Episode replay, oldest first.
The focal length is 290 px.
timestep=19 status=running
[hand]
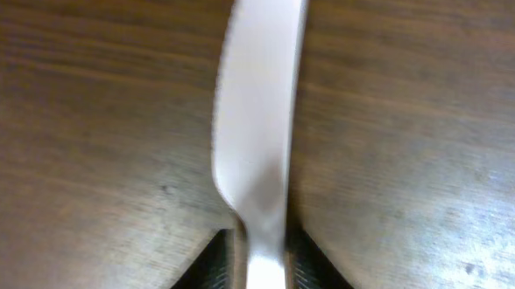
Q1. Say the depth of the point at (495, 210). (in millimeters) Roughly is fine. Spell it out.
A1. Seventy-seven millimetres

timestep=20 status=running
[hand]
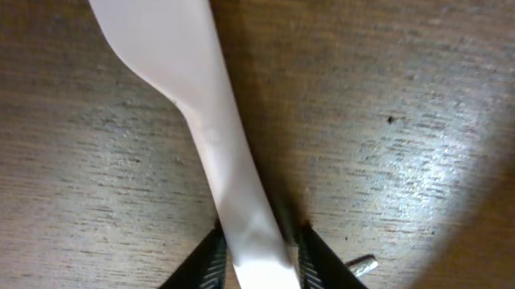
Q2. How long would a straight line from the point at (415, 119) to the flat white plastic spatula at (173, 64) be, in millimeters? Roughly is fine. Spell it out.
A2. Fifty-nine millimetres

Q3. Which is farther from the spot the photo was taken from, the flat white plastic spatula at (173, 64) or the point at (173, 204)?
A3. The point at (173, 204)

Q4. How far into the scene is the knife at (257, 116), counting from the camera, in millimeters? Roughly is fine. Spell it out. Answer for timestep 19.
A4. Seventy-nine millimetres

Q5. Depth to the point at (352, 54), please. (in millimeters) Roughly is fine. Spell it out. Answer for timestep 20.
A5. Sixty-two millimetres

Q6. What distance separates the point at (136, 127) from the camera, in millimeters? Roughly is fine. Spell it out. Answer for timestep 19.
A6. Ninety-four millimetres

